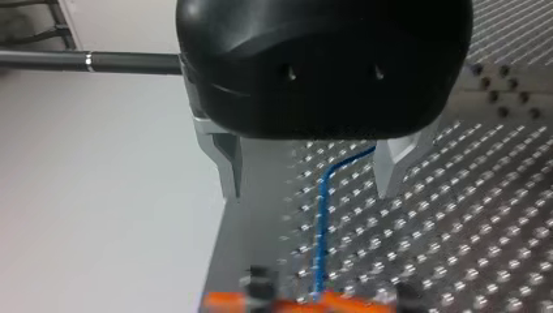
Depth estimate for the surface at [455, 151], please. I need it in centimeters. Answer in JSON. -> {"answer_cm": 35.5}
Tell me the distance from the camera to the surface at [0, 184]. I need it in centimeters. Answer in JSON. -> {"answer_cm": 37.7}
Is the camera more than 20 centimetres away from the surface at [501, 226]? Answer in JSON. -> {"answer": true}
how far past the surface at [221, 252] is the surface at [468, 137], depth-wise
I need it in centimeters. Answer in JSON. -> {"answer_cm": 9.2}
